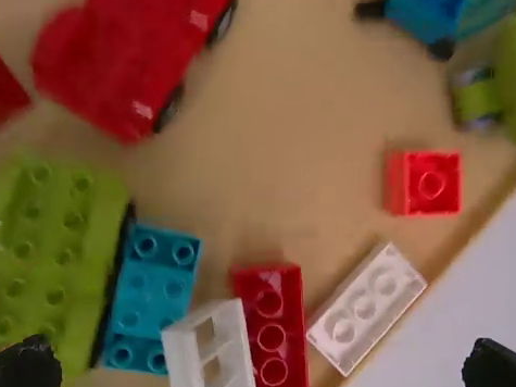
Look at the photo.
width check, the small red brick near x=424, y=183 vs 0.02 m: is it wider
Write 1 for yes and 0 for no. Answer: 1
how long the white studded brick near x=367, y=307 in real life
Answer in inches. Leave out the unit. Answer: 2.5
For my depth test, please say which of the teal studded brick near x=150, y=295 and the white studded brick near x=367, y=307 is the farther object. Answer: white studded brick
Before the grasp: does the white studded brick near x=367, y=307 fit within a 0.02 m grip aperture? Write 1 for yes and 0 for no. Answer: 0
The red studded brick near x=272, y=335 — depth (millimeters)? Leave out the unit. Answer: 198
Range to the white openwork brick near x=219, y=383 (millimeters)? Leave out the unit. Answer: 176
